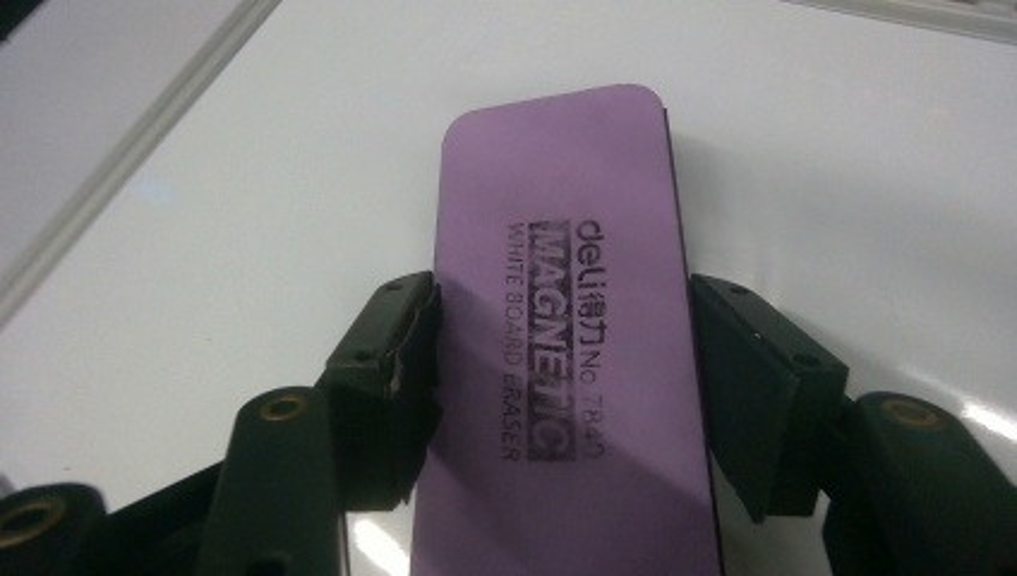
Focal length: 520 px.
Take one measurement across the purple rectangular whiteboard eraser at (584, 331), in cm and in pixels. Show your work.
Physical size ≈ 4.1 cm
Opposite edges: (444, 331), (689, 331)
Size in the image = 689 - 444 = 245 px
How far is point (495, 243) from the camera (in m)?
0.094
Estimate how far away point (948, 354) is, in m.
0.104
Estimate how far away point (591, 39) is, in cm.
15.8
